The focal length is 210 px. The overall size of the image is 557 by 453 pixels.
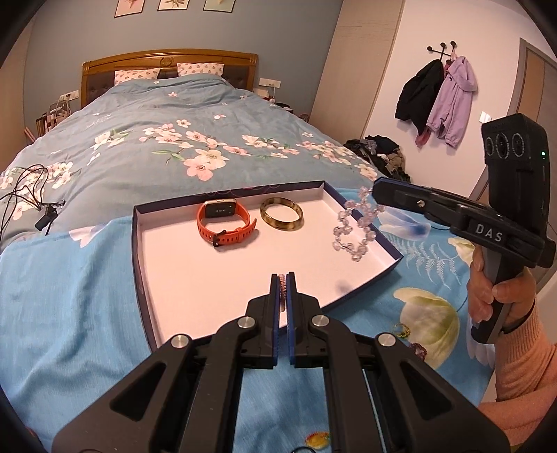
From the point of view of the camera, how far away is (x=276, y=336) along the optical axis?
7.5cm

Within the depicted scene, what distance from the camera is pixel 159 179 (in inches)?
15.62

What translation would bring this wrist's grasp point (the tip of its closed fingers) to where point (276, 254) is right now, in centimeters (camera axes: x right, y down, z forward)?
(-0.5, 0.0, 12.2)

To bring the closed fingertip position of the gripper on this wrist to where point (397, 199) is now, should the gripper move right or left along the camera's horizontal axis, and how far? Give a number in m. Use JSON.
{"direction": "right", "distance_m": 0.087}

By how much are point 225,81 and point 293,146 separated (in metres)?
1.295

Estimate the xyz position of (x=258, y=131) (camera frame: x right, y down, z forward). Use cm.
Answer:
(-10.2, -41.8, 90.2)

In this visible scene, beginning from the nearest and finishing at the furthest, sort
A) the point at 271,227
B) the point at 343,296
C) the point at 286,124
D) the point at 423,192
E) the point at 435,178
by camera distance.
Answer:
the point at 423,192, the point at 343,296, the point at 271,227, the point at 286,124, the point at 435,178

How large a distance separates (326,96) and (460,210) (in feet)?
8.570

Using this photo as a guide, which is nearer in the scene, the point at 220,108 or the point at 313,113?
the point at 220,108

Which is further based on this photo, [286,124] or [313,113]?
[313,113]

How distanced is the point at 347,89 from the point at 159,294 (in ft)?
7.983

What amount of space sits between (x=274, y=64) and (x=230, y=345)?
2.538 m

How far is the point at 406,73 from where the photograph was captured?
1.268 m

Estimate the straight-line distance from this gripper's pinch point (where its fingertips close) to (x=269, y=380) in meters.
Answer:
0.095

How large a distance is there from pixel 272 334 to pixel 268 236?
19.9cm

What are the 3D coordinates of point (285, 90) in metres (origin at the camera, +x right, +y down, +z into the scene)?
(0.057, -1.565, 2.148)

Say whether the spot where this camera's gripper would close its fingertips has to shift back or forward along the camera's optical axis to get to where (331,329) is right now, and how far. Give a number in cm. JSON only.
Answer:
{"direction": "back", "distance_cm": 5.8}

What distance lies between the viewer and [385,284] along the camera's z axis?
0.829ft

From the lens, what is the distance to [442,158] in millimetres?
1233

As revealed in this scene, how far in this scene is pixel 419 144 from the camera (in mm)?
1381

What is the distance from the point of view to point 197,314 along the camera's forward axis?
17.2 centimetres

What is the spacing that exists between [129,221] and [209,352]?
0.245 meters

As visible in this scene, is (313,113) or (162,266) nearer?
(162,266)

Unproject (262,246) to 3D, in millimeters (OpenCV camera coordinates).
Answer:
(-22, 26, 256)

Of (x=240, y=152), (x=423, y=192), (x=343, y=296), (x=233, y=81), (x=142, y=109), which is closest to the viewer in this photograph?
(x=423, y=192)

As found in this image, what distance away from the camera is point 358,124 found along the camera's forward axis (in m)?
1.901

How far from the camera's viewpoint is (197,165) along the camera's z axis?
0.464m
